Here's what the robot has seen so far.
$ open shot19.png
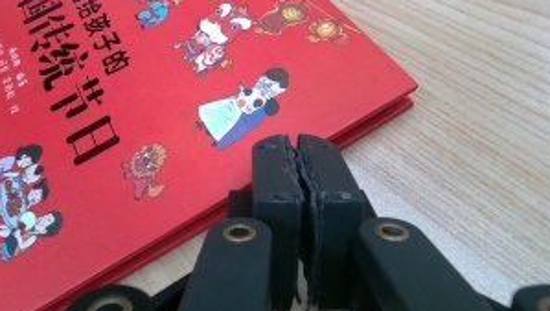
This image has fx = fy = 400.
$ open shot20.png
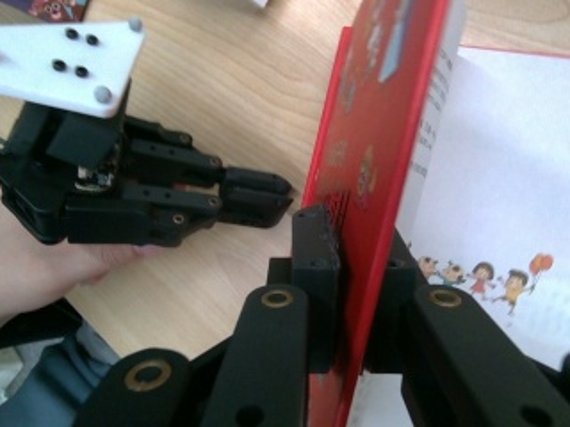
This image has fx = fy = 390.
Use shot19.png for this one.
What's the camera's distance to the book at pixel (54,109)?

125mm.

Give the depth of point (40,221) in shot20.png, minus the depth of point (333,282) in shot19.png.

95mm.

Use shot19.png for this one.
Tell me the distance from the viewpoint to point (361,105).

106mm.

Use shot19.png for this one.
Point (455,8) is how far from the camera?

142mm.

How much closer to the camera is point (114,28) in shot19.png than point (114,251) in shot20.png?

63mm.

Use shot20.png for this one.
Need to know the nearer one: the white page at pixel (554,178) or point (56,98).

Point (56,98).

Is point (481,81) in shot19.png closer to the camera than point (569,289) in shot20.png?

Yes.

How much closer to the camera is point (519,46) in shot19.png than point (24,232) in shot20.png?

73mm.

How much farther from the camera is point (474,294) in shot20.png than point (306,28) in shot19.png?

75mm.

